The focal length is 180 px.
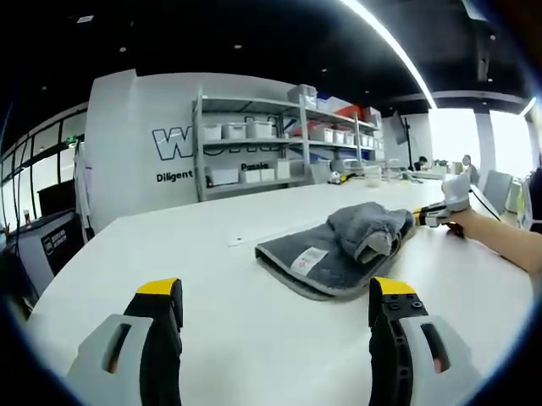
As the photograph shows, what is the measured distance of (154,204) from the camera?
202.4cm

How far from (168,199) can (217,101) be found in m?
1.427

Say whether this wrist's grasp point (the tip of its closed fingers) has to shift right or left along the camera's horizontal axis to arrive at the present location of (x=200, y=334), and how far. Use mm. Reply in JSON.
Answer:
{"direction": "left", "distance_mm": 70}

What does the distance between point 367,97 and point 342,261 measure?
5164 mm

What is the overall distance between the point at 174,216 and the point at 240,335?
0.588 meters

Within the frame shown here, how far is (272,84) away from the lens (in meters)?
2.753

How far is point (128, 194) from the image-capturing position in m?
1.757

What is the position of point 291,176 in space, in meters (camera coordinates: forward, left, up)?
(2.788, -0.269, 0.408)

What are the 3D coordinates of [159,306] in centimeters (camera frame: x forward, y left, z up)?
(6.7, 6.0, -5.4)

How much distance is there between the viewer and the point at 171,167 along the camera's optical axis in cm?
210.4

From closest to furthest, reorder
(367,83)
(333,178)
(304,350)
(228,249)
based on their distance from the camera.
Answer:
(304,350)
(228,249)
(333,178)
(367,83)

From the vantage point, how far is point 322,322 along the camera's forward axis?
0.142 meters

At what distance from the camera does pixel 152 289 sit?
0.264 feet

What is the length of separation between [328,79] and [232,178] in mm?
2774

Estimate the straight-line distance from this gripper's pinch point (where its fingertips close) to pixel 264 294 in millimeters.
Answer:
93

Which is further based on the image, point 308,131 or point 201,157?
point 308,131

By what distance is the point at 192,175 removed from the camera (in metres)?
2.274

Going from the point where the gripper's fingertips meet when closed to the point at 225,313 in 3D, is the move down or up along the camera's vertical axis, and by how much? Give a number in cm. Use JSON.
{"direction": "down", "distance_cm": 7.0}

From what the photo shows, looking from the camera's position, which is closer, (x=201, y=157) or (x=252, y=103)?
(x=201, y=157)

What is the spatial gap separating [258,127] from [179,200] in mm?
1428

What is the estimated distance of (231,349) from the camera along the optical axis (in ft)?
0.377

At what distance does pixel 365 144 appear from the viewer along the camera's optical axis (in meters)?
3.502

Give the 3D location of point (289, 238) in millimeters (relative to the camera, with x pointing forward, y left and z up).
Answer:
(289, -24, -58)

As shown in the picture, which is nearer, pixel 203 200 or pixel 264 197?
pixel 264 197

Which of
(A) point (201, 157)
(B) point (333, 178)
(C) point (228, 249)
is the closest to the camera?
(C) point (228, 249)

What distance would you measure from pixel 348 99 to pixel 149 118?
4.455 m

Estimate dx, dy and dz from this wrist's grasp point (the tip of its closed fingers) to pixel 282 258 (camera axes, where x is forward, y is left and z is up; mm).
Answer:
(112, -13, -26)
